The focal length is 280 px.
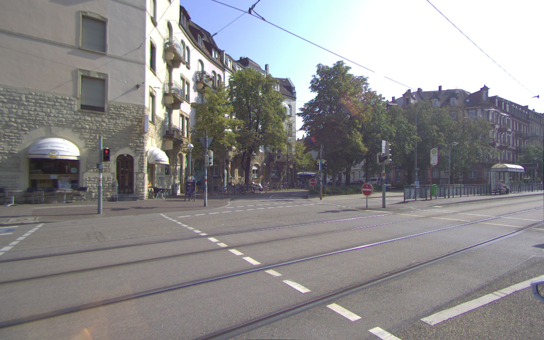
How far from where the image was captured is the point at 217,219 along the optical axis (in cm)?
995

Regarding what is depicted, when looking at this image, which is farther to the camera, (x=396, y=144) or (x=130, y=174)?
(x=396, y=144)

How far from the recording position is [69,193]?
51.3 ft

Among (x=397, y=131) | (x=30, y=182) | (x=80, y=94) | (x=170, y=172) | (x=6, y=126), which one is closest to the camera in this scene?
(x=6, y=126)

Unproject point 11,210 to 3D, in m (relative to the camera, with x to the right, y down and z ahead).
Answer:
(-11.10, 1.56, 11.78)

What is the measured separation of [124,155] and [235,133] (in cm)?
1042

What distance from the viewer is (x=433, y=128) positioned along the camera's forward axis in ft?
128

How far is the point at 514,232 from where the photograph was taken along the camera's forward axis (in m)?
7.50

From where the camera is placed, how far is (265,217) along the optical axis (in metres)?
10.3

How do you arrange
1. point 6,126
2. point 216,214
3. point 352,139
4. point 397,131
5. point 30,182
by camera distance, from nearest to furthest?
point 216,214
point 6,126
point 30,182
point 352,139
point 397,131

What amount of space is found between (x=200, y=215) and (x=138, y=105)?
10495 millimetres

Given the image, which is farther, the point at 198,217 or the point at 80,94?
the point at 80,94

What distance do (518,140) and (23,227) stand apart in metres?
91.7

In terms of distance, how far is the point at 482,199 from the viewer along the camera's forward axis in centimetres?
1962

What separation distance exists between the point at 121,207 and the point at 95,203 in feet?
6.97

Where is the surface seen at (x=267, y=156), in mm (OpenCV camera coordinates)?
(-1126, -2461, 45994)

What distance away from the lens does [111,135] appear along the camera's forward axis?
55.8 ft

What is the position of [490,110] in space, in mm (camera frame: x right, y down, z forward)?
(44451, -12069, 57257)

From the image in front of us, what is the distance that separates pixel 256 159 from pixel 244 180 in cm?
947

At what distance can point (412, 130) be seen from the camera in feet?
106

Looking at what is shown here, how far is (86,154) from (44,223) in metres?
7.75

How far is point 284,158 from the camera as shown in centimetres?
4754
